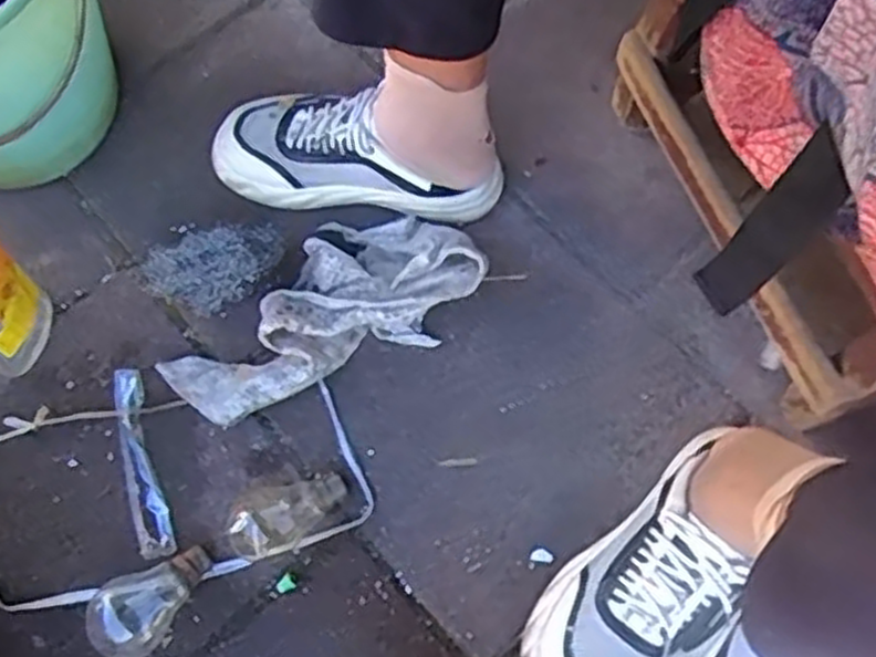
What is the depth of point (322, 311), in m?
0.669
